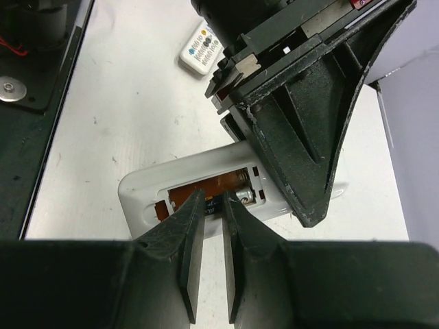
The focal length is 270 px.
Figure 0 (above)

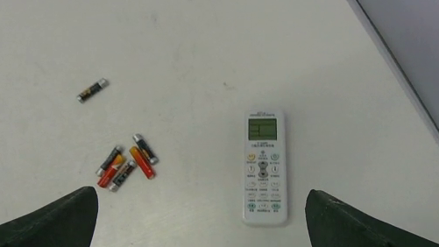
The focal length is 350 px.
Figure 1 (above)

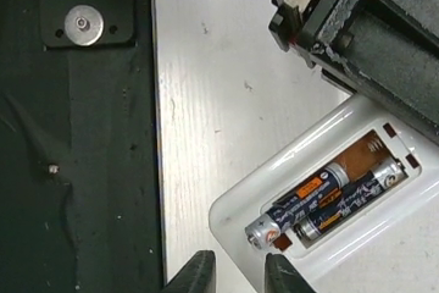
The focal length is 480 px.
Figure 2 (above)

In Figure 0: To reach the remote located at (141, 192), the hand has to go left.
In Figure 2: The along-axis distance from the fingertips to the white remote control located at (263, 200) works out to 3.7 centimetres.
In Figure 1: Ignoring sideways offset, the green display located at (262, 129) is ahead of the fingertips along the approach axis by 18.8 centimetres.
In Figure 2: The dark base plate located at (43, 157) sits 25.9 centimetres from the gripper's fingertips.
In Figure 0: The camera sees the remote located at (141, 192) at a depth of 13.9 centimetres.
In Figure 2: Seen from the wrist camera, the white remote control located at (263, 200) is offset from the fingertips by 0.9 centimetres right.
